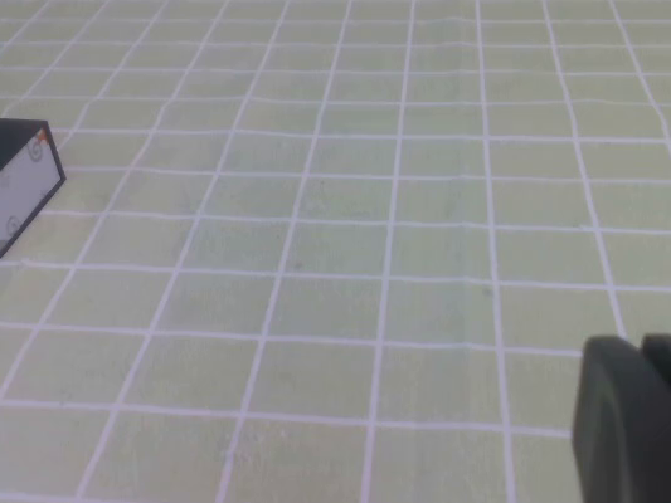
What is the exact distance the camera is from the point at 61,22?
59.7 cm

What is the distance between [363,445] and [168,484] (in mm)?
70

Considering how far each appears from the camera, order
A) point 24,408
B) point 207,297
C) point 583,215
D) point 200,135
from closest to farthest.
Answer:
point 24,408 → point 207,297 → point 583,215 → point 200,135

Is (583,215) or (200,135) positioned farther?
(200,135)

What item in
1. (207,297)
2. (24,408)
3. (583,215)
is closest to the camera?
(24,408)

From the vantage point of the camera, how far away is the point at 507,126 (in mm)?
444

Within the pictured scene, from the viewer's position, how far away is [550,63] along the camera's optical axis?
503 millimetres

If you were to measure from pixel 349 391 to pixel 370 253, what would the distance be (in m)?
0.085

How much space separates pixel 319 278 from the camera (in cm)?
34.9

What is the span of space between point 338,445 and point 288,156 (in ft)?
0.654

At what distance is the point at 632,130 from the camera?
1.424 feet

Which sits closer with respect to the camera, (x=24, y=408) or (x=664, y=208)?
(x=24, y=408)

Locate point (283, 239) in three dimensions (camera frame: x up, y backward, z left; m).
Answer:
(0.006, -0.372, 0.025)

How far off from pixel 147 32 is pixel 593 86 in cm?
32.2

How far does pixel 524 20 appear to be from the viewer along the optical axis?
55.6 centimetres

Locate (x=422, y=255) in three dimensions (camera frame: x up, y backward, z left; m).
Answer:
(-0.002, -0.358, -0.041)

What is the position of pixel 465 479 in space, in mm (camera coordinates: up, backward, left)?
(-79, -264, -45)

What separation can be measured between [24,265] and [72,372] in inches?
3.16

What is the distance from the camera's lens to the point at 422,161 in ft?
1.380

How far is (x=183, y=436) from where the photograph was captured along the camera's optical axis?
0.284 meters

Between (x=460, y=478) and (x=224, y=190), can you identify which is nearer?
(x=460, y=478)

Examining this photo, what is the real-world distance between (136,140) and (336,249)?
6.34 inches

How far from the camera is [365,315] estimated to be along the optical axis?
12.93 inches
